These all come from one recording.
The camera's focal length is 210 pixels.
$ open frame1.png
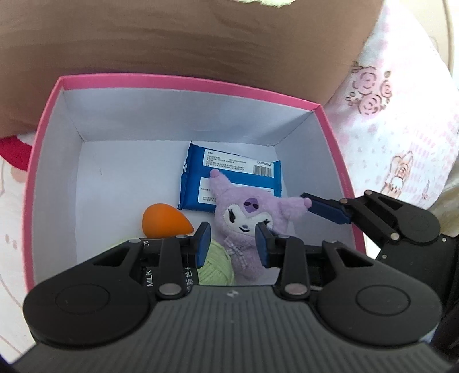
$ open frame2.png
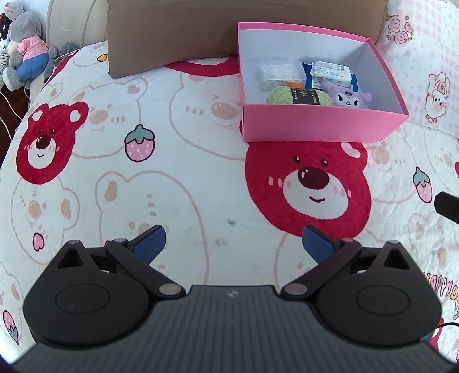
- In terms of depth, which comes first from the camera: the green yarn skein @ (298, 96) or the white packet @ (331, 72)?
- the green yarn skein
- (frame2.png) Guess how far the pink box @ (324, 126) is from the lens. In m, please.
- 0.30 m
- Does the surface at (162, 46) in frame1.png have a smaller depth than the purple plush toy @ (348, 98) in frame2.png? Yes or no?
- yes
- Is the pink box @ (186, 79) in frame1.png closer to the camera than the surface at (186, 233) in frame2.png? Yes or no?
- yes
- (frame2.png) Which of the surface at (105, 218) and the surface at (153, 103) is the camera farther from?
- the surface at (153, 103)
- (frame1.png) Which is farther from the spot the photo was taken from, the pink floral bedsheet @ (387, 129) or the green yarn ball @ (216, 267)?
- the pink floral bedsheet
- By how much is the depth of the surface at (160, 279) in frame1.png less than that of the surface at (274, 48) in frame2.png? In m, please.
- 0.31 m
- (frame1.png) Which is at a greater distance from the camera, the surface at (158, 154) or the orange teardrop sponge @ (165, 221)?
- the surface at (158, 154)
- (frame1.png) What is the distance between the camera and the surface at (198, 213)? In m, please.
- 0.23 m
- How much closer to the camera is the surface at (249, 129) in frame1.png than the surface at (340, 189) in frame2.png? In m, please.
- 0.06 m
